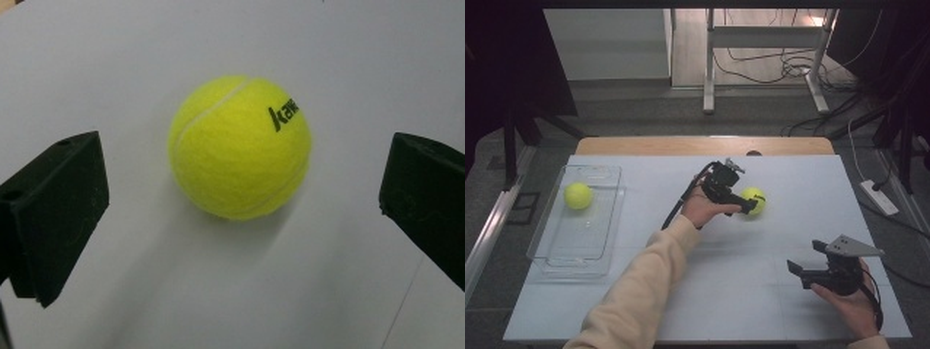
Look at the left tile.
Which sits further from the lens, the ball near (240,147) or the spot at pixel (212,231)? The spot at pixel (212,231).
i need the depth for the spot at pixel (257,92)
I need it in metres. 0.127 metres.
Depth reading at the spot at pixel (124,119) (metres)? 0.184 metres.
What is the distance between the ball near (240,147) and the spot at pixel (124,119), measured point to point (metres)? 0.095 metres.
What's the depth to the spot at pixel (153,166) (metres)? 0.175 metres.
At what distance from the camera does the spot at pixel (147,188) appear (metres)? 0.169 metres.
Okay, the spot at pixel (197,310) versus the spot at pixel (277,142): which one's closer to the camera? The spot at pixel (277,142).
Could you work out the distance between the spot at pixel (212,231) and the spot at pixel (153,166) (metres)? 0.049 metres.
